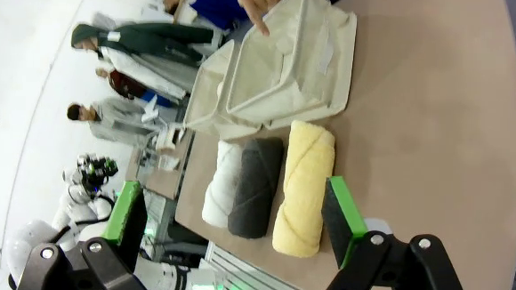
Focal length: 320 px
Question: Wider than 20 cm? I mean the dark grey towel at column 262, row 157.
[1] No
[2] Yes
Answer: 1

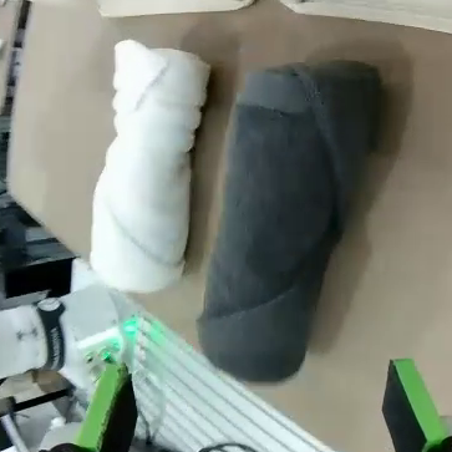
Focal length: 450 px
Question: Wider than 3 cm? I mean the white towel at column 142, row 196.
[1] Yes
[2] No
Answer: 1

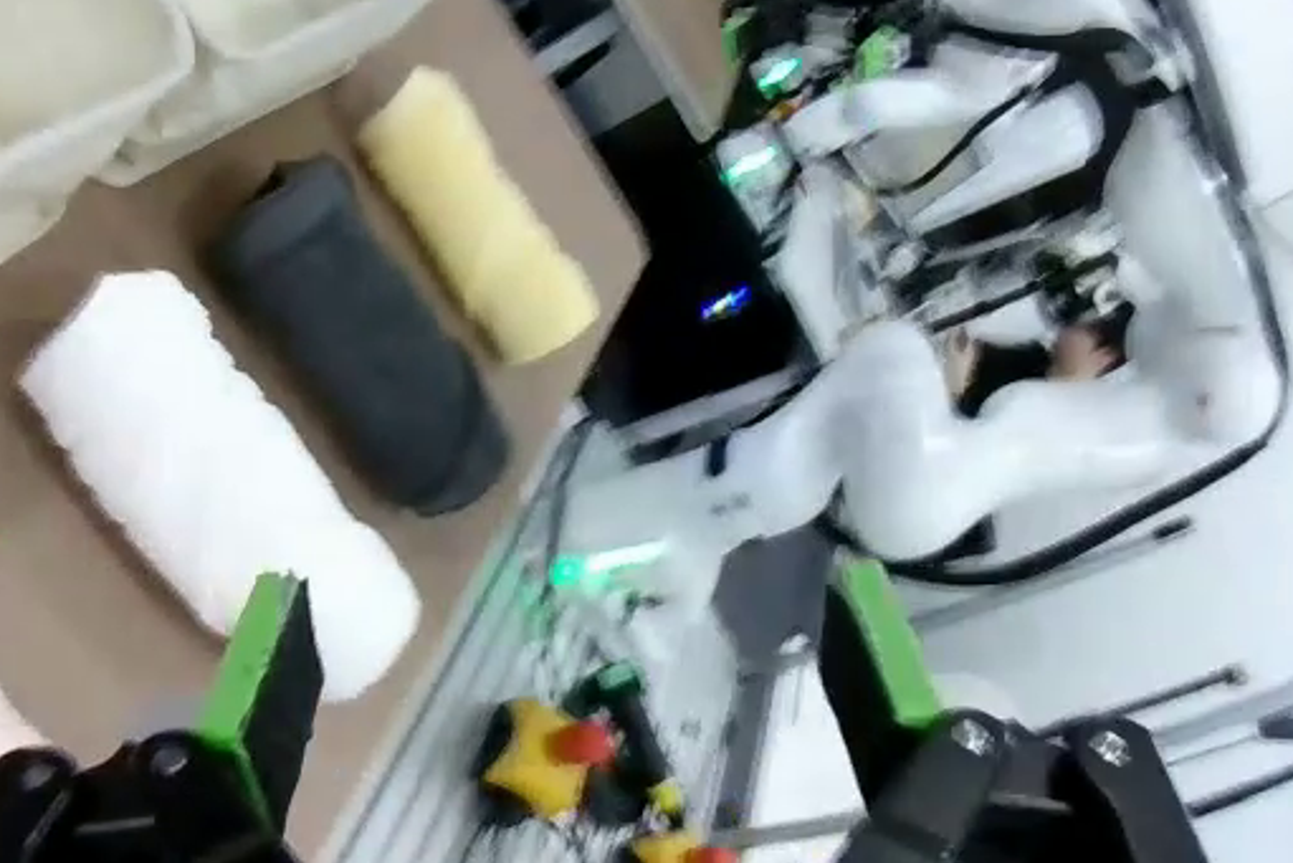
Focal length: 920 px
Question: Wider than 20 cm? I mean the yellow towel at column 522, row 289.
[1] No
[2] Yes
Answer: 1

